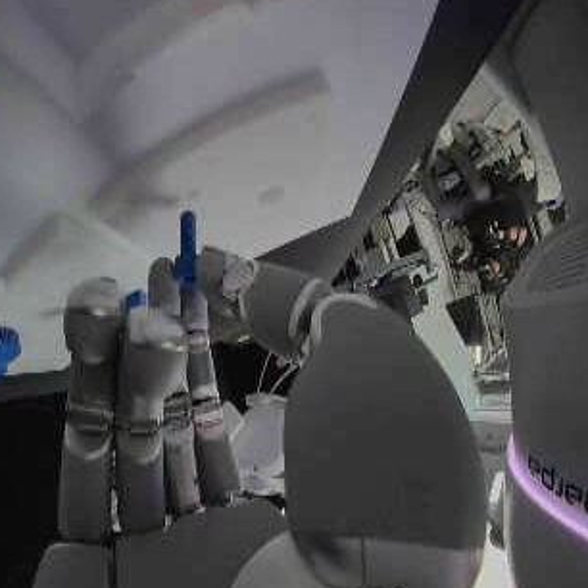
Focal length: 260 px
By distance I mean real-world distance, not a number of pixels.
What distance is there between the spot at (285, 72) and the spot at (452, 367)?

I'd say 357.5 centimeters.

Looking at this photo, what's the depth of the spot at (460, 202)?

Estimated at 197.1 centimeters.

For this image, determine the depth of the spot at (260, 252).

Its depth is about 24.4 centimeters.

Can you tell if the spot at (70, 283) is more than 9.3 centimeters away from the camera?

Yep

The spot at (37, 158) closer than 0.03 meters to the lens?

Nope

